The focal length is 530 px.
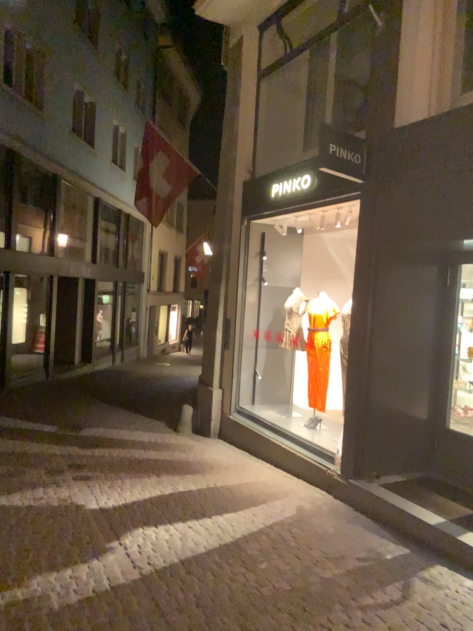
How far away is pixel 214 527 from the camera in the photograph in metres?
4.36

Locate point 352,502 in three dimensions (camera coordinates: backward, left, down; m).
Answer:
(-4.94, -1.10, 1.82)

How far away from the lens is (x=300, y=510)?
477cm

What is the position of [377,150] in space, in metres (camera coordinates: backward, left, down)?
(-4.98, -1.34, -1.50)

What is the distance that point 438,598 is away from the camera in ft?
10.8

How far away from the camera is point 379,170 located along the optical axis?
4.94 meters

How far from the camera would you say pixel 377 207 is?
4.96 m

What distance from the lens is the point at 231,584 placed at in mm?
3449

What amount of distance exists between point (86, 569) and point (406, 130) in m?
4.35

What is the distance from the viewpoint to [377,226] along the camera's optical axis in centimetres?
497

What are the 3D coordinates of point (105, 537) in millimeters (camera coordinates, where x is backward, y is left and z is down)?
(-4133, 1018, 1795)

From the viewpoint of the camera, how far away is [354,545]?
409cm

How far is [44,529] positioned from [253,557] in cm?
171

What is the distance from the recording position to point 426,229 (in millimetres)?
4465
